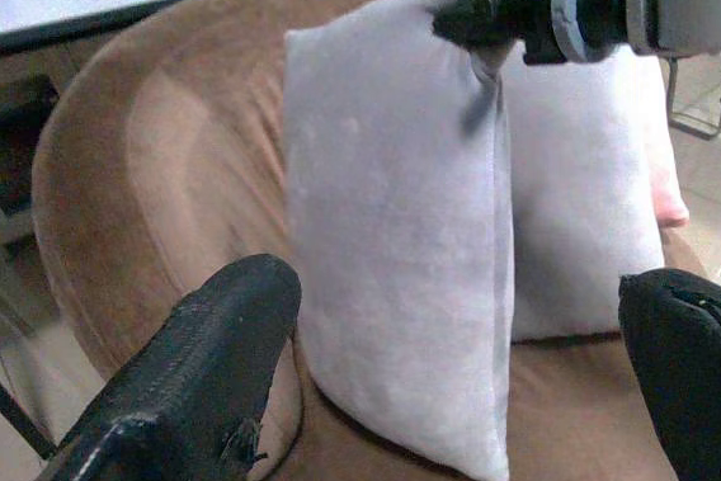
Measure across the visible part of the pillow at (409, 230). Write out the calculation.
True span: about 19.7 cm
Edges: (290, 233), (511, 229)
Span in pixels = sqrt((511 - 290)^2 + (233 - 229)^2) = 221 px
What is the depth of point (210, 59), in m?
0.59
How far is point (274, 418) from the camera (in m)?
0.48
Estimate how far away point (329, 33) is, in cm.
44.9
